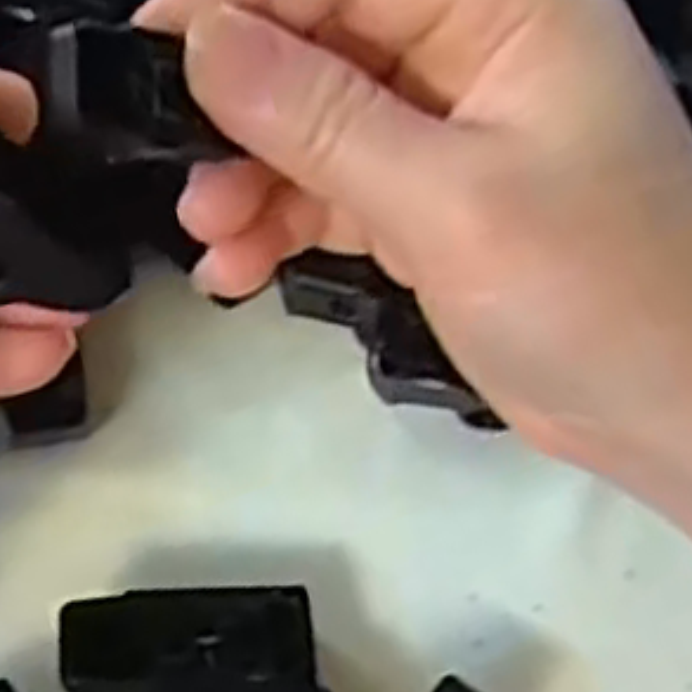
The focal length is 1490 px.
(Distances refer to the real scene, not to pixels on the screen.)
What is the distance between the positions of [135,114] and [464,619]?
0.14 metres

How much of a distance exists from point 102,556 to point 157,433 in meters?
0.03

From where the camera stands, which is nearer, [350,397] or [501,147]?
[501,147]

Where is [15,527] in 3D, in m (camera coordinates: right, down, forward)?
(-0.070, 0.038, 0.308)

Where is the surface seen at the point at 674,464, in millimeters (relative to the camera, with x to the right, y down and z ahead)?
(54, 20, 251)

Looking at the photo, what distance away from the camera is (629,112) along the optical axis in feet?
0.80

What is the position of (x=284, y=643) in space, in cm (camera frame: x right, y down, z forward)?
(-1.2, 5.7, 28.3)

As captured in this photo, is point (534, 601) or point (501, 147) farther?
point (534, 601)

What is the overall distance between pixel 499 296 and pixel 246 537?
99 mm

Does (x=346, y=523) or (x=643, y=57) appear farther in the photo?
(x=346, y=523)

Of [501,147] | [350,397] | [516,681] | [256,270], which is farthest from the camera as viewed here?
[350,397]

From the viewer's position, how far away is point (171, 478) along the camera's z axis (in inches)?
12.38

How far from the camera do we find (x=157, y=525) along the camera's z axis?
0.31 meters

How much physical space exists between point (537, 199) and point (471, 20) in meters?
0.03

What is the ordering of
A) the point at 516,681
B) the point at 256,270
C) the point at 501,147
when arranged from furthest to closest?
the point at 516,681, the point at 256,270, the point at 501,147

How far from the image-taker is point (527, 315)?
0.775 ft

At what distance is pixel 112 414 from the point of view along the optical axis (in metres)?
0.32

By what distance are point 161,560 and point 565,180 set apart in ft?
0.40

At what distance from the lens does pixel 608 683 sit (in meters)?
0.30

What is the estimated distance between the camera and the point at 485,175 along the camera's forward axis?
23.3cm

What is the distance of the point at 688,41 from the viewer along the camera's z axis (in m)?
0.38

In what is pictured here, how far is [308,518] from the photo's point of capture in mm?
316

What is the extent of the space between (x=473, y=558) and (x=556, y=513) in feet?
0.07
